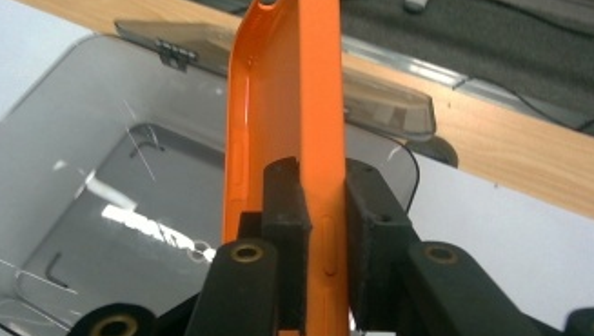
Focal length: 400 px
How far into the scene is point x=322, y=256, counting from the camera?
88 millimetres
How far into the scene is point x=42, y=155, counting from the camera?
254 millimetres
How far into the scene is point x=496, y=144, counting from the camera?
367 millimetres
